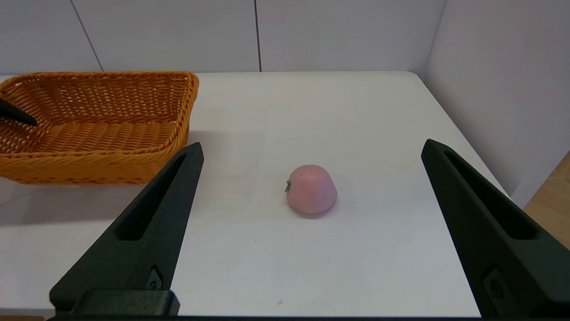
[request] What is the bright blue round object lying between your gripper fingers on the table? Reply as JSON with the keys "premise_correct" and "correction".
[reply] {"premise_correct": false, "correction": "The round object on the table is pink, not bright blue; it looks like a peach."}
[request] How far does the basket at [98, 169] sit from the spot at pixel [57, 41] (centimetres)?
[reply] 52.3 centimeters
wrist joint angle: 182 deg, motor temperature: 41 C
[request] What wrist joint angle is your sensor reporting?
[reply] 182 deg
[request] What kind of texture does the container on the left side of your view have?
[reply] A woven, wicker-like texture
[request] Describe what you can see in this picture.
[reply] Two dark gripper fingers reach over a white table holding a round pink fruit-like object, with a brown woven basket on the left that has something black in it.
